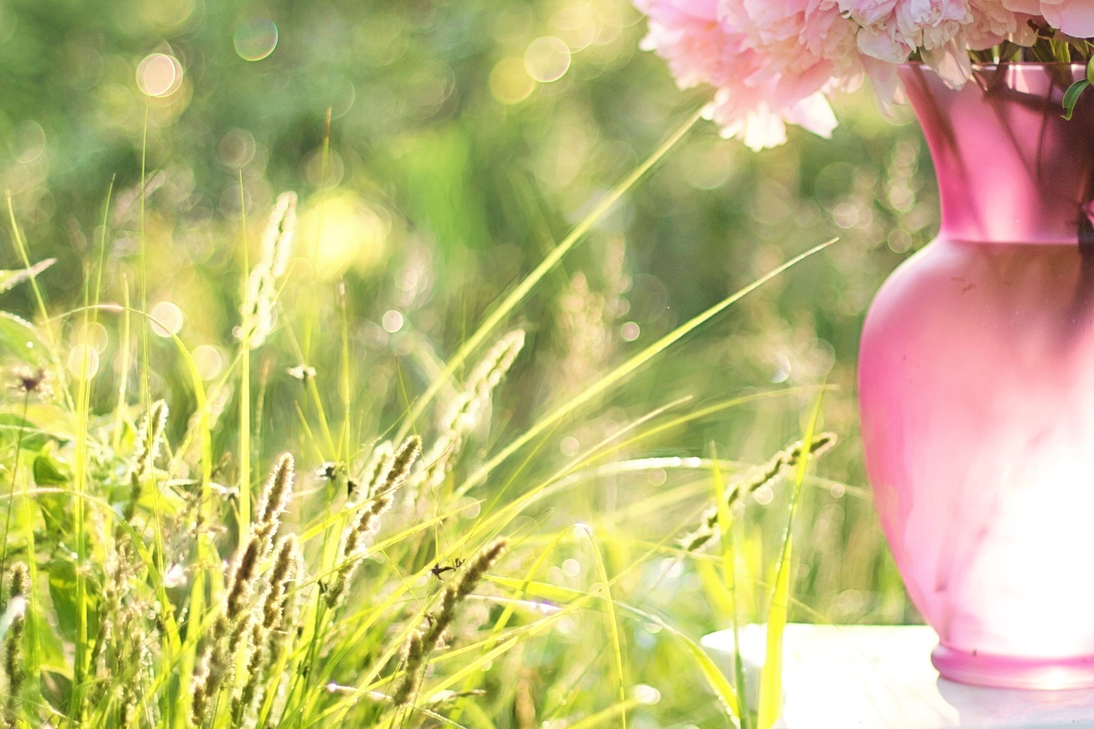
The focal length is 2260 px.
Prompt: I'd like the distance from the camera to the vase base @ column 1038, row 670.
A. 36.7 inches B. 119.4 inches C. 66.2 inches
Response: A

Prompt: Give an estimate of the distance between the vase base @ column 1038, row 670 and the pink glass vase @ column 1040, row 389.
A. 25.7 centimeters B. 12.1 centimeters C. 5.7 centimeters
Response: B

